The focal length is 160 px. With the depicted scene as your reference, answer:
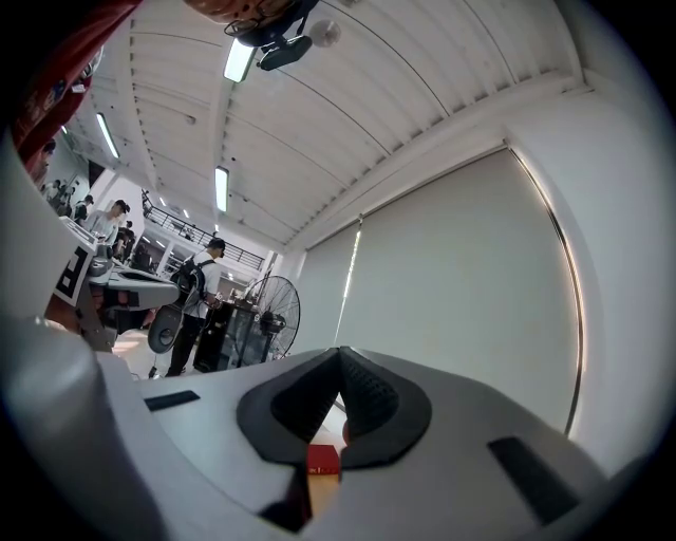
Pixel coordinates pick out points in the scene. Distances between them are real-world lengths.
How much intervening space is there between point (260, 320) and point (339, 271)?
1133 mm

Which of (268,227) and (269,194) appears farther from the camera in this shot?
(268,227)

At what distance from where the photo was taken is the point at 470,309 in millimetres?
741

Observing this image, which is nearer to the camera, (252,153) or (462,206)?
(462,206)

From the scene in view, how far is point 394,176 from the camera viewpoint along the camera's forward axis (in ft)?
5.016

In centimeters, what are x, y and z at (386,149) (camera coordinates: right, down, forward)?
(50.8, -130.9, 148.1)

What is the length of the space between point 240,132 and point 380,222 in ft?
6.943

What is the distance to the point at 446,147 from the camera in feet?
3.446

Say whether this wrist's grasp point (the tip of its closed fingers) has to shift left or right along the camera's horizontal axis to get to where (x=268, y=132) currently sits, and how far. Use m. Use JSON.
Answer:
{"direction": "left", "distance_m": 0.841}

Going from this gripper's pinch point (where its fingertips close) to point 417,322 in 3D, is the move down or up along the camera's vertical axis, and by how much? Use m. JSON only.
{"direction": "down", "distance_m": 0.310}

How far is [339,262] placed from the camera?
7.005 feet

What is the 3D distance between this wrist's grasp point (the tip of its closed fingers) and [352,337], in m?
1.417

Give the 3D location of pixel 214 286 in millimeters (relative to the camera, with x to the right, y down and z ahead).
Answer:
(-1309, 193, 1420)

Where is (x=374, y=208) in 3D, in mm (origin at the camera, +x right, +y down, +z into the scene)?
(430, -744, 1891)

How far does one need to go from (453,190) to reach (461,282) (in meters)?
0.808

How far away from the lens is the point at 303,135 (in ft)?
4.890

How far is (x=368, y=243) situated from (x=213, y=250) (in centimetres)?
174.7

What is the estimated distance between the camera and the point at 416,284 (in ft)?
3.602

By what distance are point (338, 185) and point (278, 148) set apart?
947 mm

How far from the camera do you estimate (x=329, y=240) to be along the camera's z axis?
2.736m

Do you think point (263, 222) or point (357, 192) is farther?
point (263, 222)

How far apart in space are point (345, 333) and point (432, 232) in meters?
1.184

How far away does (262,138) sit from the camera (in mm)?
1550

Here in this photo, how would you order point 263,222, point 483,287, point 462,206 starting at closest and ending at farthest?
point 483,287
point 462,206
point 263,222

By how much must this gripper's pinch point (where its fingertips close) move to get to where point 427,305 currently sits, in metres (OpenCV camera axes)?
(0.588, 0.196, 0.864)

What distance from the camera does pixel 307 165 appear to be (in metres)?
1.885

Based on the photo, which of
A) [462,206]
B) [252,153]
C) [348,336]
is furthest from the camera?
[252,153]
